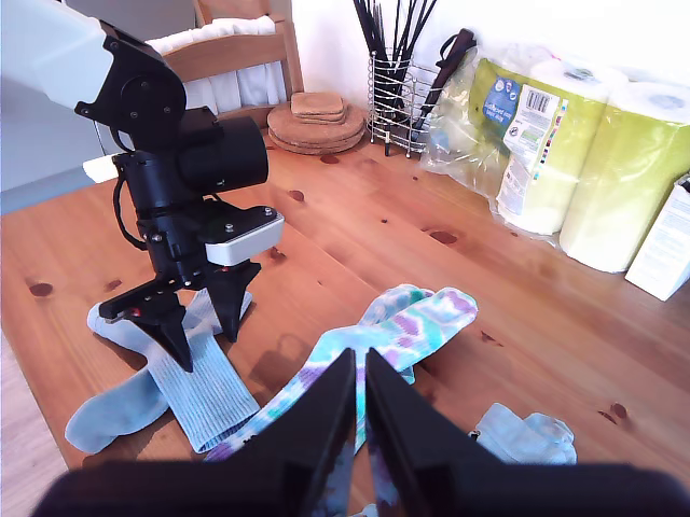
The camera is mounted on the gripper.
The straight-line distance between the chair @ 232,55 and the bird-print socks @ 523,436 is 0.782 meters.
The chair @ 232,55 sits 0.882 meters from the camera.
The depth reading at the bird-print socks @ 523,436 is 0.438 meters.
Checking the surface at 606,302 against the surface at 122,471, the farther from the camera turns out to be the surface at 606,302.
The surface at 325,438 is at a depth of 0.084 meters.
